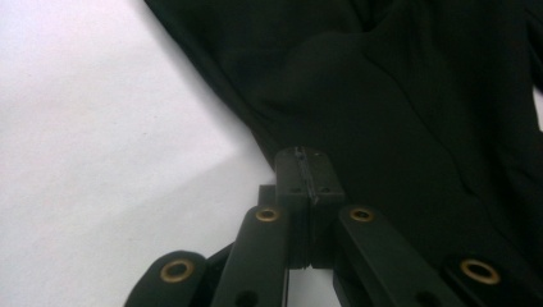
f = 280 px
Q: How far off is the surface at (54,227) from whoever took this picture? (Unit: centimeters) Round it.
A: Close to 9 centimeters.
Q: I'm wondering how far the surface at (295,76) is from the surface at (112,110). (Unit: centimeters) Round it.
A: Straight line: 8 centimeters.
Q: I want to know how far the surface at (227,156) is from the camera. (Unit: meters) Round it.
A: It's about 0.11 meters away.
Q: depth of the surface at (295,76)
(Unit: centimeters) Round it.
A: I'd say 12 centimeters.
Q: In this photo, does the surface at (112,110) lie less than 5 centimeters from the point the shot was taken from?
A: No
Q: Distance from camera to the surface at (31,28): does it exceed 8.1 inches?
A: No
